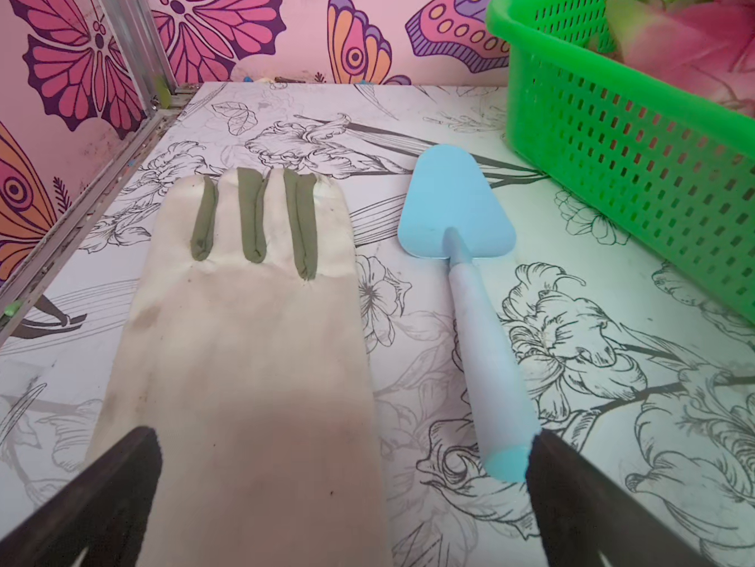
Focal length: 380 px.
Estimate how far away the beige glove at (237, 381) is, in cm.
18.6
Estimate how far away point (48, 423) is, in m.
0.187
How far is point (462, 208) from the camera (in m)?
0.255
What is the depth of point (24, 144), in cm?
31.5
